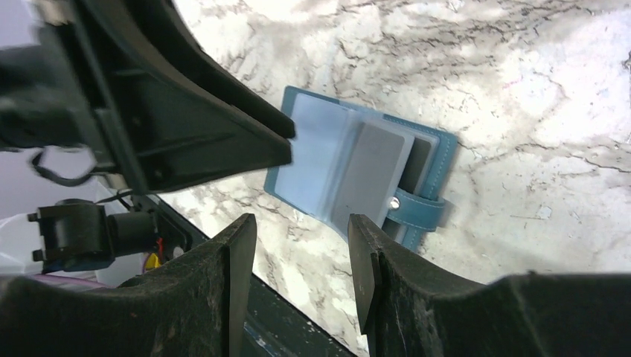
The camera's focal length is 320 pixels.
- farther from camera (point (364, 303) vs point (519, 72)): point (519, 72)
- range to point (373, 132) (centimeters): 23.1
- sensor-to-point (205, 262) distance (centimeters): 8.8
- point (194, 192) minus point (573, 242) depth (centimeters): 25.5
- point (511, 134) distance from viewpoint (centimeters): 19.0
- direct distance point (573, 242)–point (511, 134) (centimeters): 6.7
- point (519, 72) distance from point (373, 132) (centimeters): 9.4
